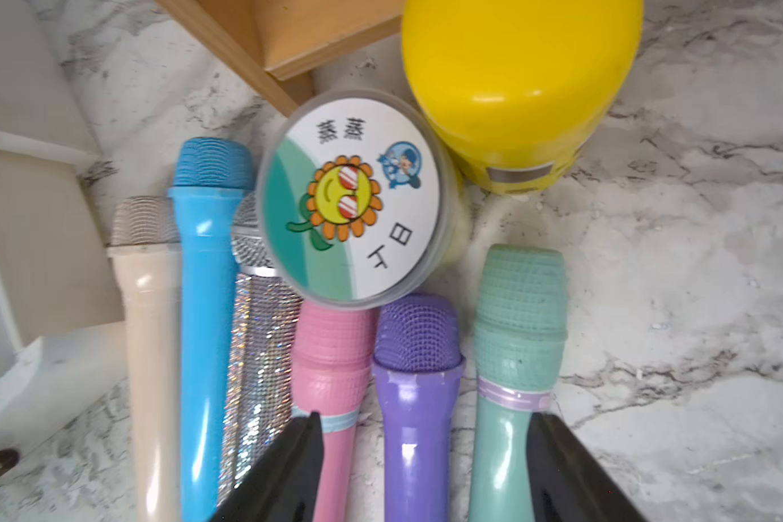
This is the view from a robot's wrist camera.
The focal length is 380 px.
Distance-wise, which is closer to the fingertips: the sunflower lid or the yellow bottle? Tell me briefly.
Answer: Should be the sunflower lid.
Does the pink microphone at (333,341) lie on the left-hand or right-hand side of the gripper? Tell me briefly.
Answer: Hmm, left.
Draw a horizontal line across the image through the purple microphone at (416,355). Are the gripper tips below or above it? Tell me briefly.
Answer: The gripper tips appear below the purple microphone at (416,355) in the image.
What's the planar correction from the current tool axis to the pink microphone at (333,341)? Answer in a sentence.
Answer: It's 0.043 meters left and 0.051 meters down.
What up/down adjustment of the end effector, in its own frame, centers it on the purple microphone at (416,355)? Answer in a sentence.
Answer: You'd move 0.048 meters down.
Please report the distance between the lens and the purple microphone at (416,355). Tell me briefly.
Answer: 0.184 meters from the camera.
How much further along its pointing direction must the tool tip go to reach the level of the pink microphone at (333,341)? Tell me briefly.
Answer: Around 0.088 meters forward.
